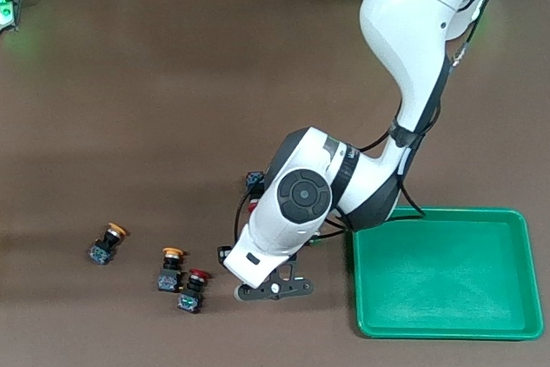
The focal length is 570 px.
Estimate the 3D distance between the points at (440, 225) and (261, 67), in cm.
50.1
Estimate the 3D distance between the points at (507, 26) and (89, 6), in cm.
95.0
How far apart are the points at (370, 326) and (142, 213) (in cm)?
48.5
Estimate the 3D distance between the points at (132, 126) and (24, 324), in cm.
45.8
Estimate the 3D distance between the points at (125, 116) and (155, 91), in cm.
8.6
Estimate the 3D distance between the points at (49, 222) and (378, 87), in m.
0.751
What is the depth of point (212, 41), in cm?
126.5
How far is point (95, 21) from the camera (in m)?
1.299
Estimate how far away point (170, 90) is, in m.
1.231
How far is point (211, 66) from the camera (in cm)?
123.9
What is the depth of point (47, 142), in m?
1.196
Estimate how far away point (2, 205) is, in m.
1.152
